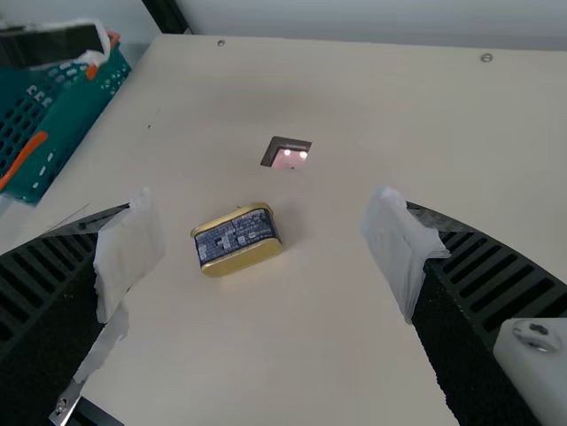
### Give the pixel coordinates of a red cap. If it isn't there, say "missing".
missing

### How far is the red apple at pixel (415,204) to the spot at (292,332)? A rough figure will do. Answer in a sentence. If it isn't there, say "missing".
missing

